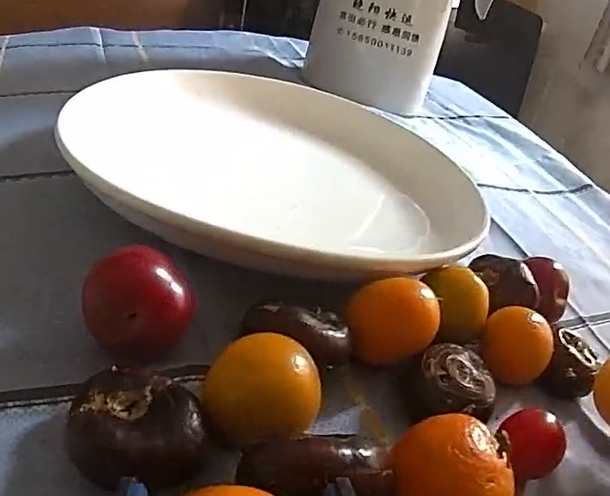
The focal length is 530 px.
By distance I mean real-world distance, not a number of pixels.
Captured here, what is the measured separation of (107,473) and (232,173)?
21.6 cm

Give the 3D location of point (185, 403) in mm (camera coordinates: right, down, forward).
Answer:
(-36, 47, 153)

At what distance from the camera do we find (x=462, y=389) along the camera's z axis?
0.19m

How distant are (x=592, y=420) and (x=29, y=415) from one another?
0.25m

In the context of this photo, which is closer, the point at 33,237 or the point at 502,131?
the point at 33,237

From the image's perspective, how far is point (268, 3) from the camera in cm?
121.1

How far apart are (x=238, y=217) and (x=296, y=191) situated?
5.5 centimetres

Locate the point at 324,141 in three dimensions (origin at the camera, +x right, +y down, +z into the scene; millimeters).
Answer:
(16, -84, 406)

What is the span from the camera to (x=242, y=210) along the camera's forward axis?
0.28 m

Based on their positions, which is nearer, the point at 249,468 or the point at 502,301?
the point at 249,468

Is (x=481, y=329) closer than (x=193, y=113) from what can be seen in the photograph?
Yes

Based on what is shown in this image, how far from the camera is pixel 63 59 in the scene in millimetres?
492

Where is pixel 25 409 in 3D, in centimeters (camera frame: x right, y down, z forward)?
(-9.5, 5.2, 15.5)

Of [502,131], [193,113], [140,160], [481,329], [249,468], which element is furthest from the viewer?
[502,131]

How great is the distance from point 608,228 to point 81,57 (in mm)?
563

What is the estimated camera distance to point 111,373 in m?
0.16

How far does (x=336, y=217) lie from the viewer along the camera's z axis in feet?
0.99

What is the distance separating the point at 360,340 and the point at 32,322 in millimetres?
132

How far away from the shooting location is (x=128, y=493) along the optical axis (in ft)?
0.34

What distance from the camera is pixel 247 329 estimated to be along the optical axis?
0.20 metres

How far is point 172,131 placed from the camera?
0.35 metres

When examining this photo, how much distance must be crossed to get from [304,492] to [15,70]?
0.49 meters

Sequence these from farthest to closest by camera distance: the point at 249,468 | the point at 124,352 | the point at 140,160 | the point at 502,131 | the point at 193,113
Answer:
the point at 502,131 > the point at 193,113 > the point at 140,160 > the point at 124,352 > the point at 249,468
